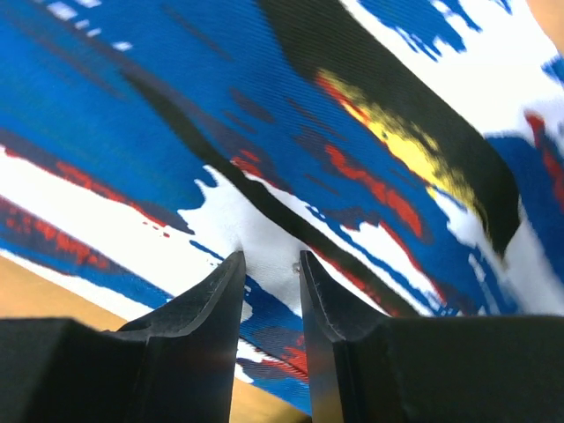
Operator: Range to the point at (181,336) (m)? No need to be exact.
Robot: 0.06 m
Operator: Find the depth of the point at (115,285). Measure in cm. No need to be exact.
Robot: 16 cm
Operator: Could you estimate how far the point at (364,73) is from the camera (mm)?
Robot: 132 mm
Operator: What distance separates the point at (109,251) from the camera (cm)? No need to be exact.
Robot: 15 cm
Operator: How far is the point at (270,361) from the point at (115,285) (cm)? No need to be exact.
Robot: 9 cm
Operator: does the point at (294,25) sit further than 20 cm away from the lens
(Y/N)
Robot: N
